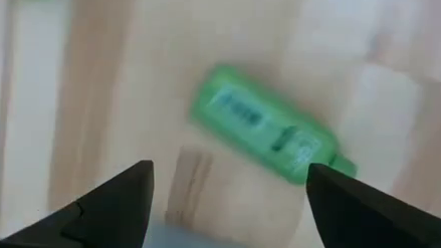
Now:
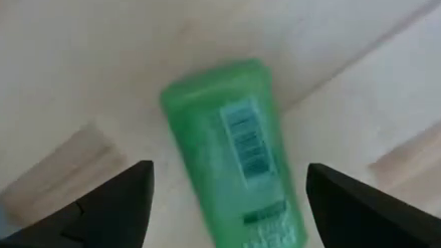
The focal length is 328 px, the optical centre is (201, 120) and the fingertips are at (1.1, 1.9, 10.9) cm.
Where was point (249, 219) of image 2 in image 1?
[276, 148]
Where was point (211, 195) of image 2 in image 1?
[246, 143]
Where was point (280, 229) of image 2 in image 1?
[304, 142]
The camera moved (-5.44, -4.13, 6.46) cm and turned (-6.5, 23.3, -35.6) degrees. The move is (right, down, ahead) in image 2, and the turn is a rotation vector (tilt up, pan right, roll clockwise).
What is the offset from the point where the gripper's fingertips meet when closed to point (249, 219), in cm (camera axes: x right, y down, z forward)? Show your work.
Match in image 1: (276, 148)
Lens distortion: small
Corrected for the turn = (276, 148) rotated by (6.5, -23.3, 35.6) degrees = (130, 110)
Disparity in x = 130 - 249 = -119 px
Pixels from centre = 130 - 201 = -71 px
Depth = (focal length * move right - pixels from centre * move ahead) / disparity = (328 * (-5.44) - (-71) * 6.46) / (-119) = (-1784.32 - (-458.66)) / (-119) = -1325.66 / (-119) = 11.1 cm
Right of the camera = (x - centre x) * depth / focal length = (249 - 201) * 11.1 / 328 = 1.6 cm
Down from the camera = (y - centre y) * depth / focal length = (219 - 120) * 11.1 / 328 = 3.4 cm
From the fingertips = (right, down, depth) - fingertips = (1.6, 3.4, 11.1) - (1.1, 1.9, 10.9) = (0.5, 1.5, 0.2) cm
Between the fingers? maybe
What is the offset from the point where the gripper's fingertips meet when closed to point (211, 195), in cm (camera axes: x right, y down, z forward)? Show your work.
Match in image 1: (246, 143)
Lens distortion: small
Corrected for the turn = (246, 143) rotated by (6.5, -23.3, 35.6) degrees = (108, 89)
Disparity in y = 89 - 195 = -106 px
Pixels from centre = 89 - 120 = -31 px
Depth = (focal length * move down - pixels from centre * move ahead) / disparity = (328 * (-4.13) - (-31) * 6.46) / (-106) = (-1354.64 - (-200.26)) / (-106) = -1154.38 / (-106) = 10.9 cm
Right of the camera = (x - centre x) * depth / focal length = (211 - 201) * 10.9 / 328 = 0.3 cm
Down from the camera = (y - centre y) * depth / focal length = (195 - 120) * 10.9 / 328 = 2.5 cm
From the fingertips = (right, down, depth) - fingertips = (0.3, 2.5, 10.9) - (1.1, 1.9, 10.9) = (-0.8, 0.6, 0.0) cm
Between the fingers? yes
